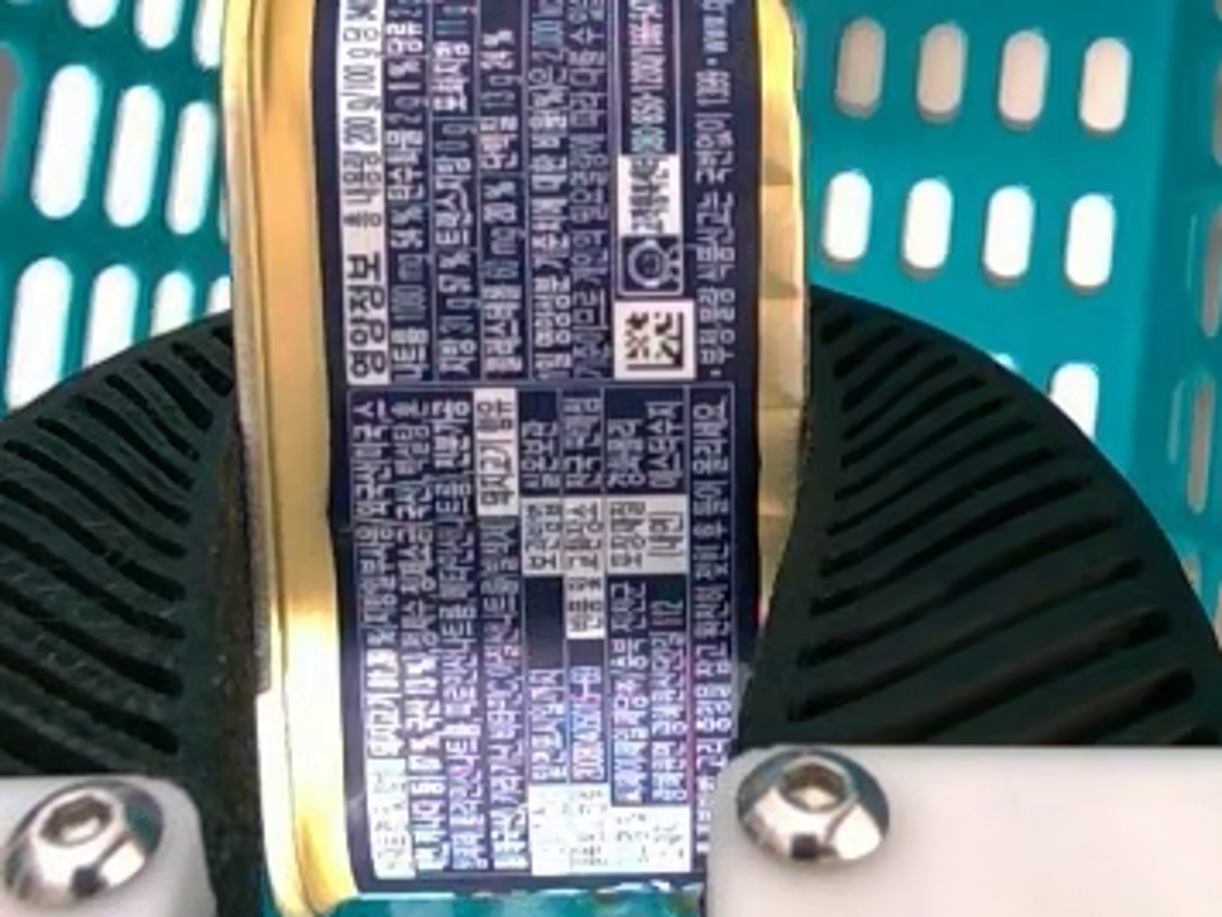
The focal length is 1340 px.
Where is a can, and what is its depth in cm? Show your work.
Position in the image: (516, 163)
Endpoints: (244, 428), (803, 396)
Apparent size = √((803 - 244)² + (428 - 396)²) = 560 px
Physical size ≈ 4.7 cm
Depth = focal length · physical size / apparent size = 1340 · 4.7 / 560 = 11.2 cm
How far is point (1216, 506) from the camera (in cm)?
25.7
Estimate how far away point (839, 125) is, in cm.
30.7
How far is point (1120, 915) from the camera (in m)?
0.06
